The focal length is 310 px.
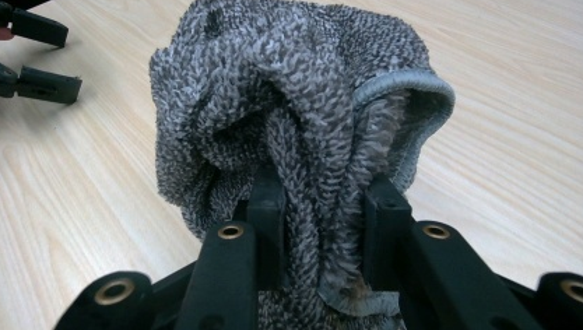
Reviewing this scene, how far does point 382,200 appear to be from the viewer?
74 millimetres

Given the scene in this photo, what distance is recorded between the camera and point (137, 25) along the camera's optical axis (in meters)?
0.33

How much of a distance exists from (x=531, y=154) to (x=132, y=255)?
27.8 cm

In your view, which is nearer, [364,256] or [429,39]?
[364,256]

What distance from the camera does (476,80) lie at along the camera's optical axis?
0.26 meters

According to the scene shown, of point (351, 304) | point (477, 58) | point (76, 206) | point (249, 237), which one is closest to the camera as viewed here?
point (249, 237)

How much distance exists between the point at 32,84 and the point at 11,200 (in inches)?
3.62

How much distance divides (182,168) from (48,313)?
15.8 cm

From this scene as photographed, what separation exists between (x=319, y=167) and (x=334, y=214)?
1.5cm

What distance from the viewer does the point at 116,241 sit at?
194mm

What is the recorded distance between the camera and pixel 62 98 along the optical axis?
0.839ft

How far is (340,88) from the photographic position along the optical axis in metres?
0.07

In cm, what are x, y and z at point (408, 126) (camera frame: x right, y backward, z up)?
(3.7, -9.6, 1.2)

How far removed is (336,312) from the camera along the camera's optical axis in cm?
9.4

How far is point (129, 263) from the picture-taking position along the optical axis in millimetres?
186

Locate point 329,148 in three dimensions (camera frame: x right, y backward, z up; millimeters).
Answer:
(10, -77, 4)

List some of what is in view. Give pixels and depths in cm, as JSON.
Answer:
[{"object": "grey cloth", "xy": [287, 115], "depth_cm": 7.9}]
